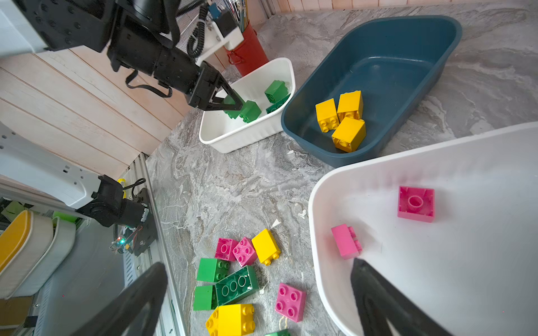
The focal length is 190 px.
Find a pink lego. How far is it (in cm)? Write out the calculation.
Position in the image: (417, 198)
Opposite edges: (415, 220), (418, 188)
Apparent span = √((418 − 415)² + (220 − 188)²) = 32 px
True span ≈ 3.5 cm
Depth = focal length × true span ÷ apparent span = 190 × 3.5 ÷ 32 = 20.8 cm
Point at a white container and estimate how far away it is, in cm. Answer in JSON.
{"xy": [460, 264], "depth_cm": 19.1}
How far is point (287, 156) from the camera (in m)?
0.37
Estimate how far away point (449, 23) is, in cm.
24.9
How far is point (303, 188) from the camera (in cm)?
32.0
